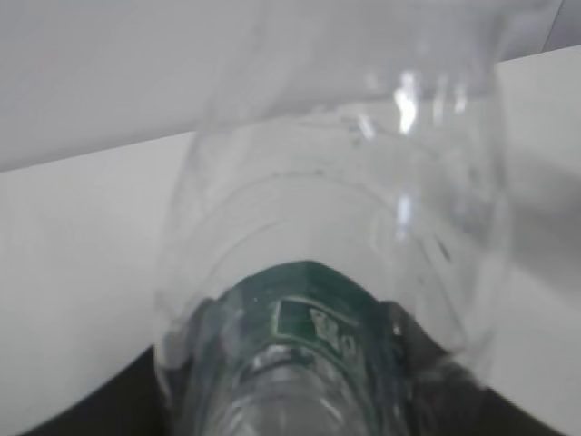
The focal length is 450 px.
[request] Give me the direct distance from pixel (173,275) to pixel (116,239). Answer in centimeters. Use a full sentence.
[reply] The direct distance between pixel (173,275) and pixel (116,239) works out to 4.0cm.
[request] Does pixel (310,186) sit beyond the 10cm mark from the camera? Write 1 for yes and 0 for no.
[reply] 1
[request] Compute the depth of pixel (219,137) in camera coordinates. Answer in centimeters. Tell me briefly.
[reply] The depth at pixel (219,137) is 33.5cm.
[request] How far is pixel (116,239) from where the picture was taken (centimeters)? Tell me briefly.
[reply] The depth at pixel (116,239) is 22.7cm.
